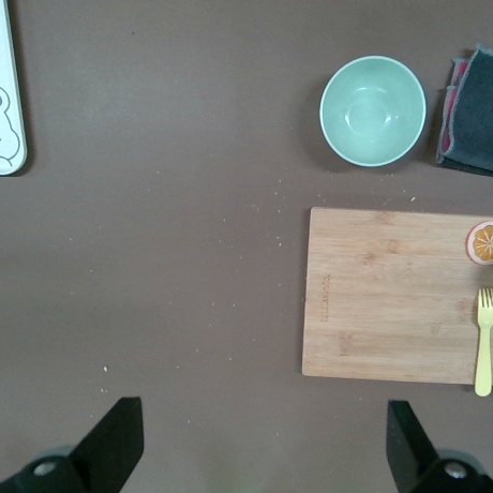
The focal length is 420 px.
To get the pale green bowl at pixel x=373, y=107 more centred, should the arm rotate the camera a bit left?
no
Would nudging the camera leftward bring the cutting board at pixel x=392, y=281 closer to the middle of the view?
no
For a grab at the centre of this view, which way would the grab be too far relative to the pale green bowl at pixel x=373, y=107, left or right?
left
